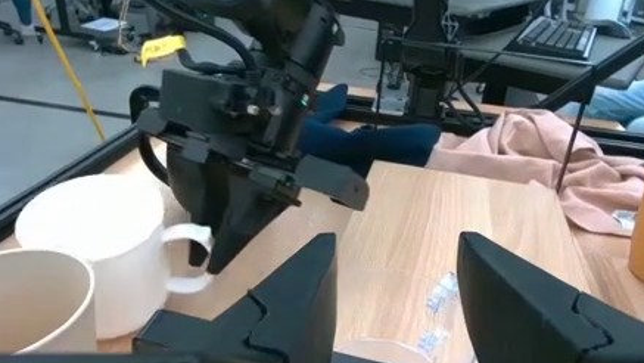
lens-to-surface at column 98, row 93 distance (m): 3.40
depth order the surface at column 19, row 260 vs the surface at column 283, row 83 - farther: surface at column 283, row 83
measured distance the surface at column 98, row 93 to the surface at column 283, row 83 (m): 3.48
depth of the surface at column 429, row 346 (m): 0.31
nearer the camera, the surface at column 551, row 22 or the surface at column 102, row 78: surface at column 551, row 22
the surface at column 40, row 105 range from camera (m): 3.09
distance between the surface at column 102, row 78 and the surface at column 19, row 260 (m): 3.78
